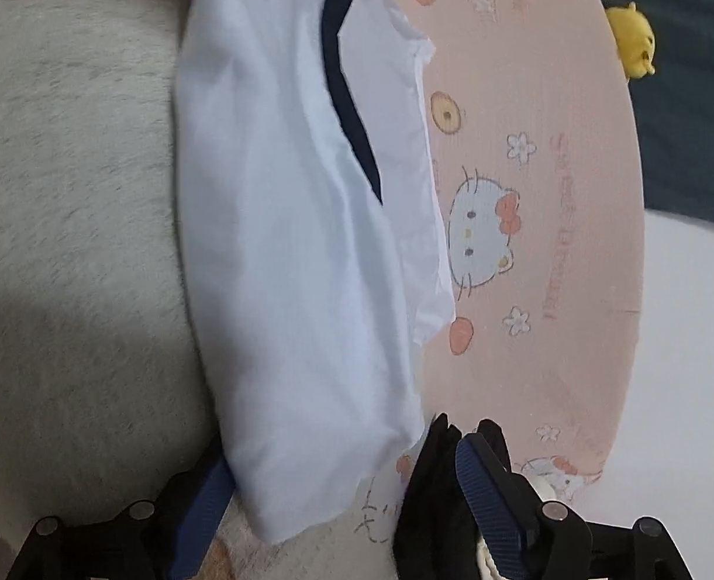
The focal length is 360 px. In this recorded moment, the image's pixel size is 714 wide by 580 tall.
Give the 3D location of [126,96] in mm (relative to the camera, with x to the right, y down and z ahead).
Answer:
(-63, -57, 74)

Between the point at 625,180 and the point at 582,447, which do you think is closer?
the point at 625,180

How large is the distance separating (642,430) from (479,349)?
21.46 inches

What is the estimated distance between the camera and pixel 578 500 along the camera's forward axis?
2.048 ft

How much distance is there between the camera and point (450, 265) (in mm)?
533

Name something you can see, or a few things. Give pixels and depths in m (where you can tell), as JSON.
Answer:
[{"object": "yellow plush toy", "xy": [633, 40]}, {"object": "black garment", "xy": [437, 525], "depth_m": 0.283}, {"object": "white shirt", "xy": [294, 262]}]

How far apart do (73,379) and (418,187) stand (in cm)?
35.5

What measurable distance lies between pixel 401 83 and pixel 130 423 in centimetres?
38.3

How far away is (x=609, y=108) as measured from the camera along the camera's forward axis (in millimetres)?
468

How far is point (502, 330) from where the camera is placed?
0.58 meters

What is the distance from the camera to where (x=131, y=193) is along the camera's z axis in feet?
0.26

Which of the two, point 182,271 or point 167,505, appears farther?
point 182,271

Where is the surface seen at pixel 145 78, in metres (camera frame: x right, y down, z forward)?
(-0.061, -0.066, 0.079)

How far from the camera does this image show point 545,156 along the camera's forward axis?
1.657 feet

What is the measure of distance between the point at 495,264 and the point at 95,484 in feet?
1.90

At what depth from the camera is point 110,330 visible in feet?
0.24

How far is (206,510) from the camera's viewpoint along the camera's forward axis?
0.227ft

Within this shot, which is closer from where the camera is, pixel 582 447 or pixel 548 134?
pixel 548 134
